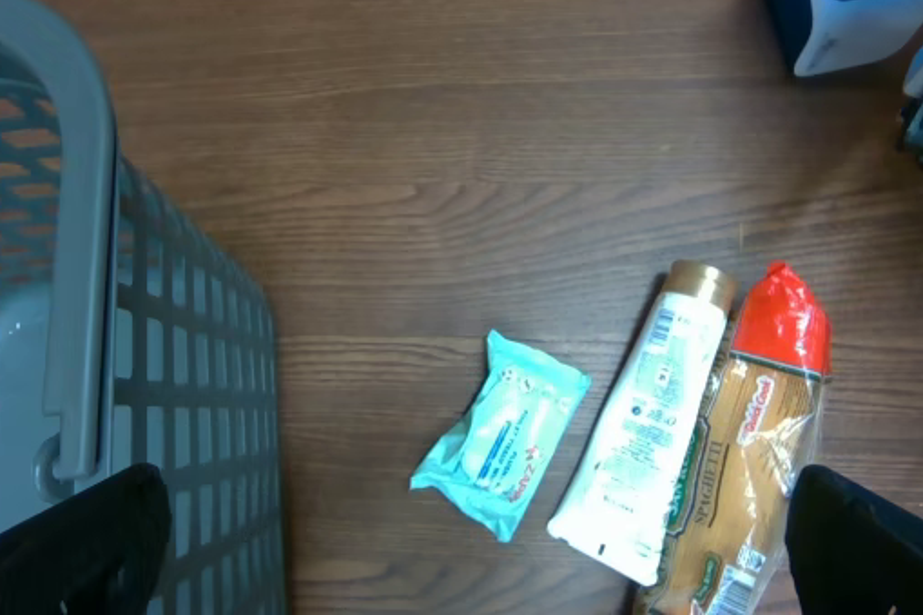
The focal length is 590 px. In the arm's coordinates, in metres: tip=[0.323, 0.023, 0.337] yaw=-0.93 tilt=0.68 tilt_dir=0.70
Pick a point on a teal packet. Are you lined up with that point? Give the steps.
Teal packet: at (485, 463)
Going straight down, the gripper lands at: (487, 443)
Offset right in the image: about -0.002 m
Offset up in the image: about -0.014 m
Image right, in the arm's axes = (cos(yaw), sin(yaw)) = (cos(-0.93), sin(-0.93)) = (0.598, -0.802)
Image up, in the arm's axes = (-sin(yaw), cos(yaw)) = (0.802, 0.598)
Move = offset right * image right + offset up * image up = -0.002 * (0.598, -0.802) + (-0.014) * (0.802, 0.598) = (-0.012, -0.007) m
New position = tip + move = (0.323, 0.023) + (-0.012, -0.007) = (0.311, 0.016) m
Distance to move = sqrt((-0.012)^2 + (-0.007)^2) = 0.014 m
Lined up (within 0.02 m)? 0.014 < 0.02, so yes
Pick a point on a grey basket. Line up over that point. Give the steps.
Grey basket: at (80, 322)
Going straight down, the gripper lands at: (487, 443)
Offset right in the image: about -0.117 m
Offset up in the image: about 0.039 m
Image right, in the arm's axes = (cos(yaw), sin(yaw)) = (cos(-0.93), sin(-0.93)) = (0.598, -0.802)
Image up, in the arm's axes = (-sin(yaw), cos(yaw)) = (0.802, 0.598)
Move = offset right * image right + offset up * image up = -0.117 * (0.598, -0.802) + 0.039 * (0.802, 0.598) = (-0.039, 0.117) m
New position = tip + move = (0.323, 0.023) + (-0.039, 0.117) = (0.284, 0.140) m
Distance to move = sqrt((-0.039)^2 + 0.117^2) = 0.123 m
Lined up already (within 0.02 m)? 0.123 >= 0.02, so no
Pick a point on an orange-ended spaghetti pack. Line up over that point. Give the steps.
Orange-ended spaghetti pack: at (758, 425)
Going straight down, the gripper lands at: (487, 443)
Offset right in the image: about 0.175 m
Offset up in the image: about 0.013 m
Image right, in the arm's axes = (cos(yaw), sin(yaw)) = (cos(-0.93), sin(-0.93)) = (0.598, -0.802)
Image up, in the arm's axes = (-sin(yaw), cos(yaw)) = (0.802, 0.598)
Move = offset right * image right + offset up * image up = 0.175 * (0.598, -0.802) + 0.013 * (0.802, 0.598) = (0.115, -0.133) m
New position = tip + move = (0.323, 0.023) + (0.115, -0.133) = (0.438, -0.110) m
Distance to move = sqrt(0.115^2 + (-0.133)^2) = 0.176 m
Lined up already (within 0.02 m)? 0.176 >= 0.02, so no
